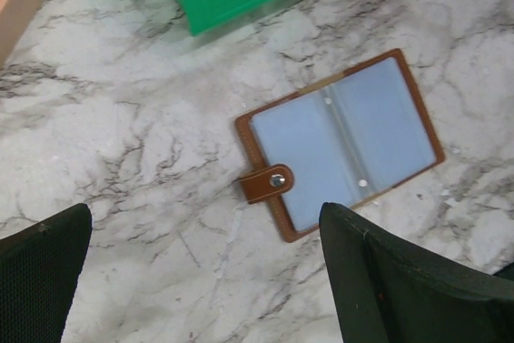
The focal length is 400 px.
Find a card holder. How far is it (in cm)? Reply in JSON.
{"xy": [340, 141], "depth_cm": 30.9}
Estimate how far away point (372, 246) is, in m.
0.100
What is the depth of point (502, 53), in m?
0.353
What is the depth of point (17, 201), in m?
0.268
